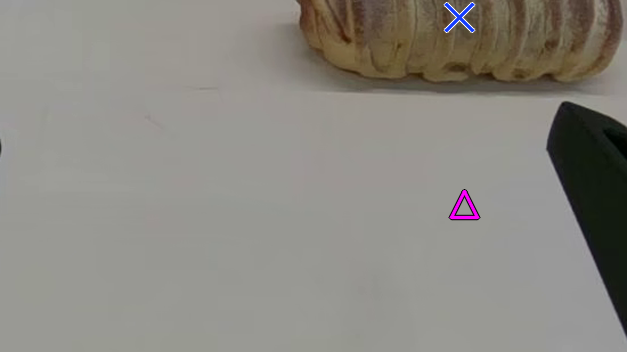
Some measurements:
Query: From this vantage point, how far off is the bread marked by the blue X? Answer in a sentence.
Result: The distance between the lens and the bread marked by the blue X is 33.1 cm.
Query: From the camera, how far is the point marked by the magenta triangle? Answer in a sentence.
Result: From the viewpoint of this photo, the point marked by the magenta triangle is 29.3 cm away.
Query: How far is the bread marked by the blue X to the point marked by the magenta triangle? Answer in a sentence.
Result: The bread marked by the blue X and the point marked by the magenta triangle are 8.9 cm apart.
